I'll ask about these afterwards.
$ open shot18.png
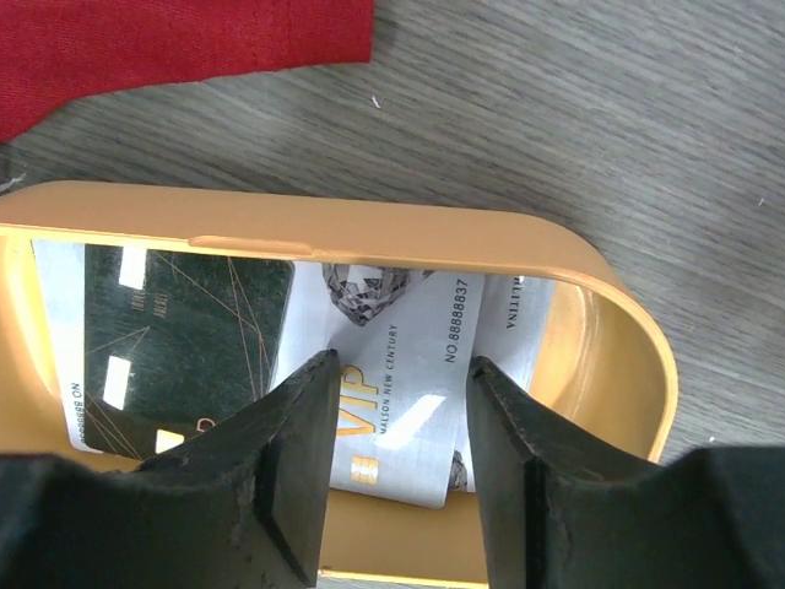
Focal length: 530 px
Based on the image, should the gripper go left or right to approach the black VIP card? left
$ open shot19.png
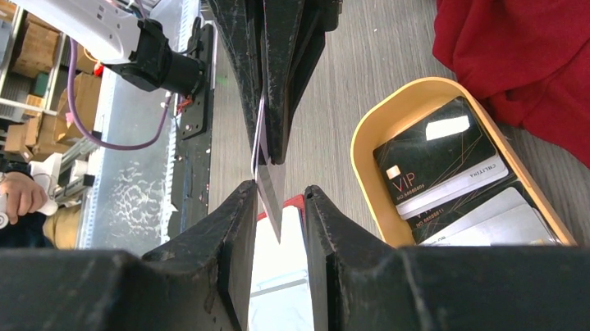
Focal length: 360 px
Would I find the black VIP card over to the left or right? right
